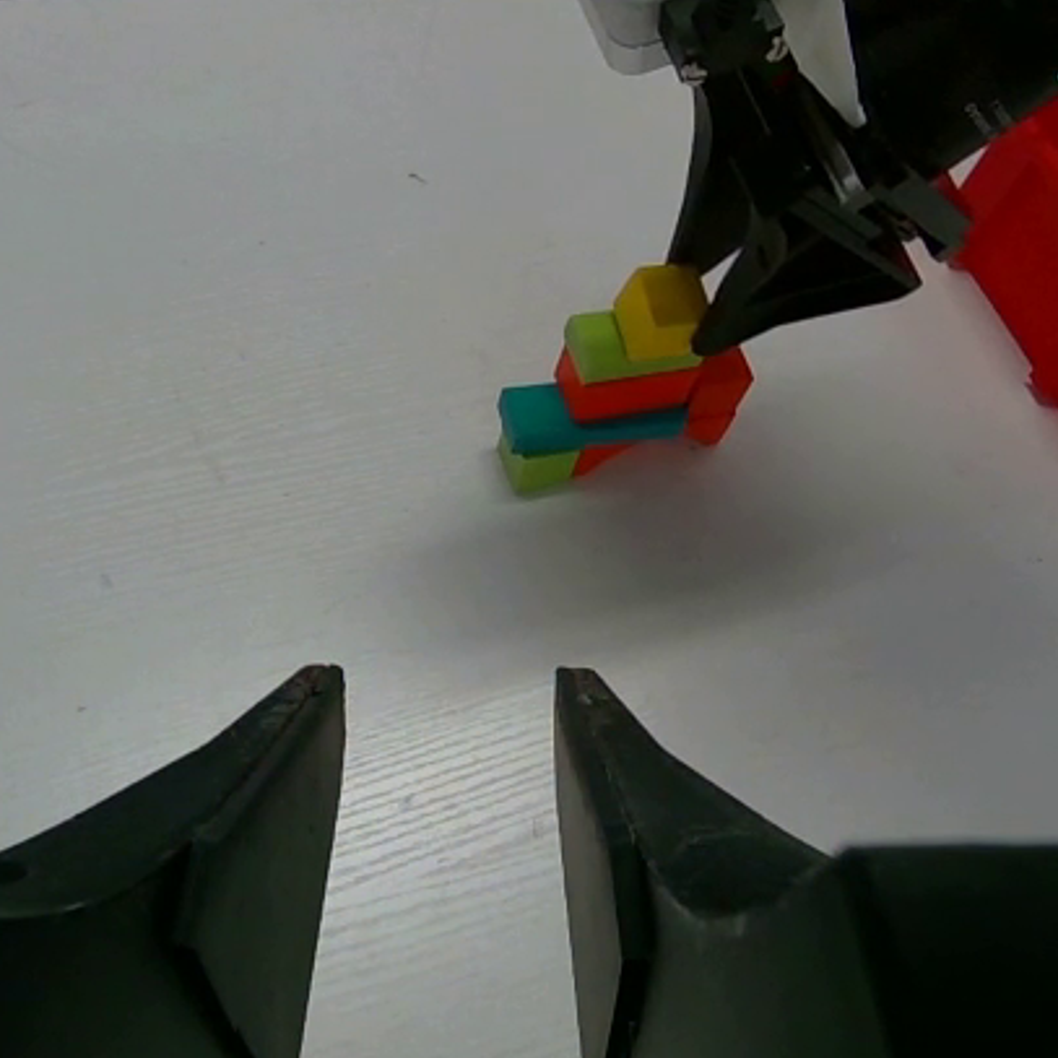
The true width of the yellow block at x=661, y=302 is 0.03 m.
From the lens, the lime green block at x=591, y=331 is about 0.39 m away.
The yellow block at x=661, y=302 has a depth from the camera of 0.37 m.
